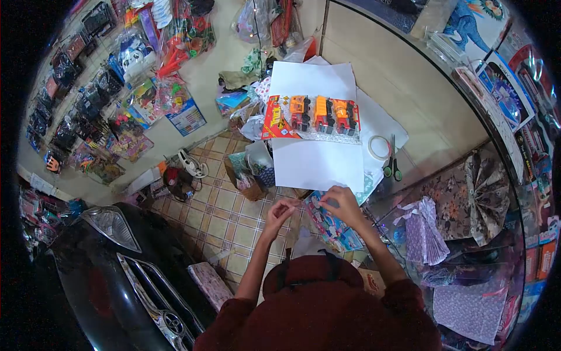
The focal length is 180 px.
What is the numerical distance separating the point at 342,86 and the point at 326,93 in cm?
8.0

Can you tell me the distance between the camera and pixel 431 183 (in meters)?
0.440

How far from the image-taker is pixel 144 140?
45.44 inches

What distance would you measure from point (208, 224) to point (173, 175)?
0.526 m

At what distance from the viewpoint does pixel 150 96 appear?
33.52 inches

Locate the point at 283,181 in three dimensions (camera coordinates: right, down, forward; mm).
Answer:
(-32, 27, 627)

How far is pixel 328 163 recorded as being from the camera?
21.02 inches

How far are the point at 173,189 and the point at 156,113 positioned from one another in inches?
27.85

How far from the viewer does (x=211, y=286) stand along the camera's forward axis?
0.858m

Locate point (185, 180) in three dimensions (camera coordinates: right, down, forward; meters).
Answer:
(-0.965, 0.059, 1.418)

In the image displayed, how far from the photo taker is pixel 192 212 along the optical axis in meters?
1.451

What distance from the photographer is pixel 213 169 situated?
5.148 feet

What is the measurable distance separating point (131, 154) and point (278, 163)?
1.448m

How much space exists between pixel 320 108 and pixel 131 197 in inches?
77.21

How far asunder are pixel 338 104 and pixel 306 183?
28.2 cm

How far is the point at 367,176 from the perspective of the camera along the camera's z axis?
0.509 meters

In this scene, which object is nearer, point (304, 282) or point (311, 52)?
point (304, 282)

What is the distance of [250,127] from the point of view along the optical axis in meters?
1.094

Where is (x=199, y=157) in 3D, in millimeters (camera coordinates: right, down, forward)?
(-919, -165, 1601)
